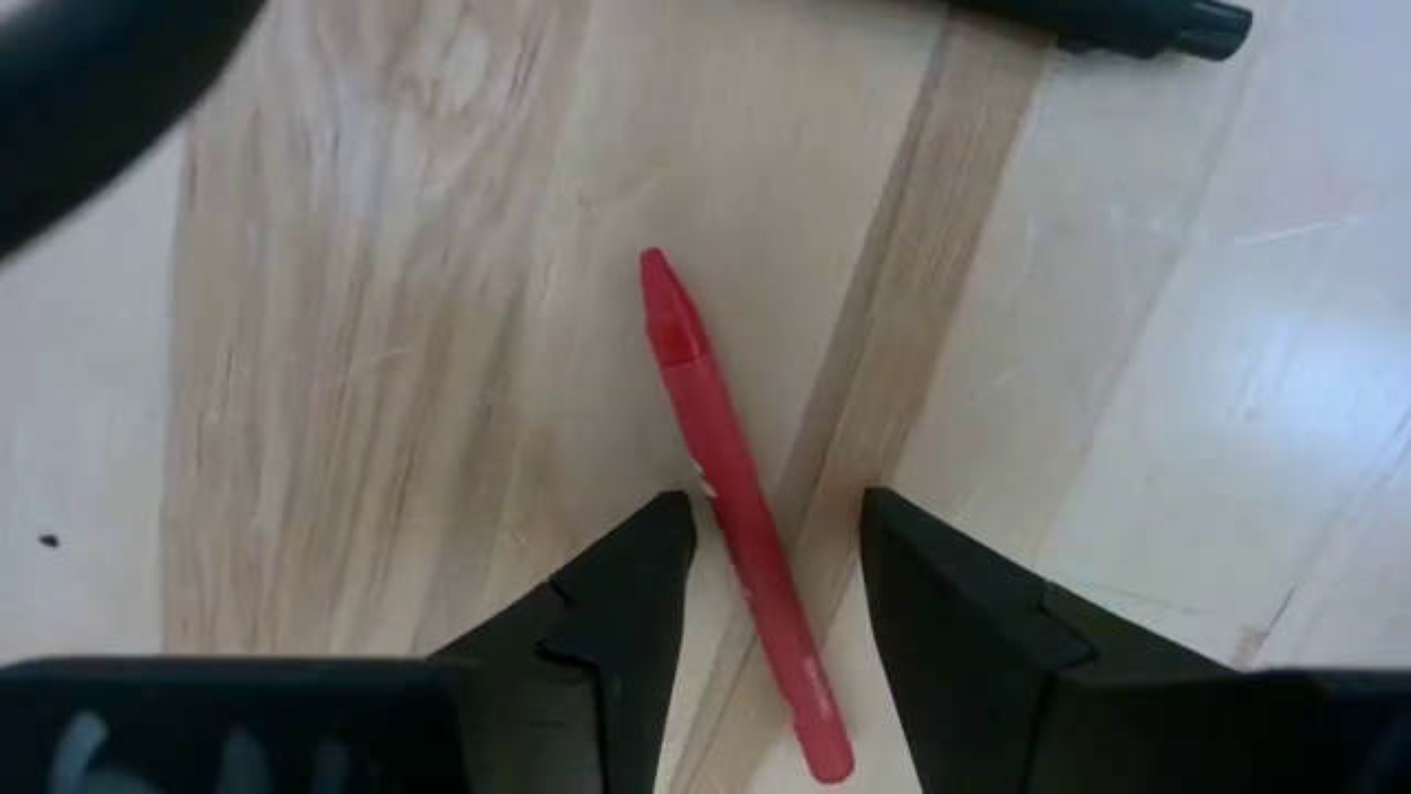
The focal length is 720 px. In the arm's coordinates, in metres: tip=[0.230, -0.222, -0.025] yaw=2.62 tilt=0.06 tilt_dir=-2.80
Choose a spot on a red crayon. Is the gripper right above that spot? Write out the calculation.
Red crayon: at (728, 530)
Spot straight below the gripper: (776, 528)
Error right in the image ≈ -0.009 m
Error up in the image ≈ 0.009 m
Image right, in the arm's axes = (cos(yaw), sin(yaw)) = (cos(2.62), sin(2.62)) = (-0.867, 0.498)
Image up, in the arm's axes = (-sin(yaw), cos(yaw)) = (-0.498, -0.867)
Move = error right × image right + error up × image up = -0.009 × (-0.867, 0.498) + 0.009 × (-0.498, -0.867) = (0.003, -0.012) m
Target = tip + move = (0.230, -0.222) + (0.003, -0.012) = (0.233, -0.234) m
Length of the move = √(0.003² + (-0.012)²) = 0.012 m
Lined up (within 0.02 m)? 0.012 < 0.02, so yes
